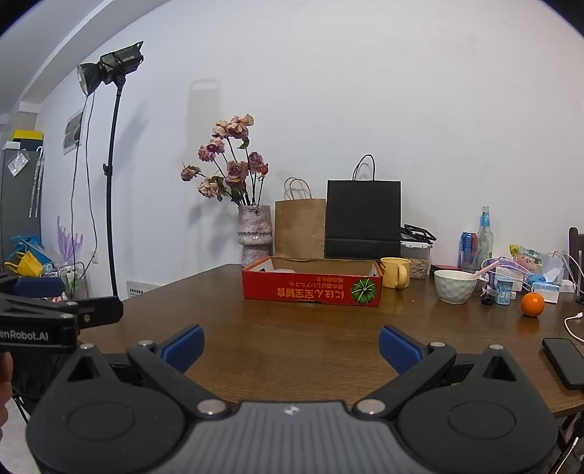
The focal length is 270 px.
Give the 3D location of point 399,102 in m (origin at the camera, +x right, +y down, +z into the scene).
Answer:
(0.409, -0.616, 0.855)

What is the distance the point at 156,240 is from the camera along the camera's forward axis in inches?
51.27

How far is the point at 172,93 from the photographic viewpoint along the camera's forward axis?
3.742 feet

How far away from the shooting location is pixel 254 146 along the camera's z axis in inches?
41.68

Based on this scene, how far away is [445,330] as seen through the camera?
1.455 ft

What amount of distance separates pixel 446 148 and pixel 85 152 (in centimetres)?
221.2

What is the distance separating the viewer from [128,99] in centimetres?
124.2

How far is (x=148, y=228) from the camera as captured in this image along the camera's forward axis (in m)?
1.307

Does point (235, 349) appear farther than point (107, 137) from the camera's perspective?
No

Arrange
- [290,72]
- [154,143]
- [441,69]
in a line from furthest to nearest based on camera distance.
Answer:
[154,143] > [290,72] > [441,69]

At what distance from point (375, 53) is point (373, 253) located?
838 millimetres

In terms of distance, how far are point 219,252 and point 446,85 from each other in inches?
48.15

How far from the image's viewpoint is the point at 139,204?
1.305 meters

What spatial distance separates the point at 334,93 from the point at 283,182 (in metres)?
0.430

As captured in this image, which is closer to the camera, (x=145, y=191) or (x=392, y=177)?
(x=392, y=177)

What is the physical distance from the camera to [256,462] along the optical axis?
0.126 feet

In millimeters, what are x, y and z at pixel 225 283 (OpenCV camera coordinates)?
(-203, 63, 803)
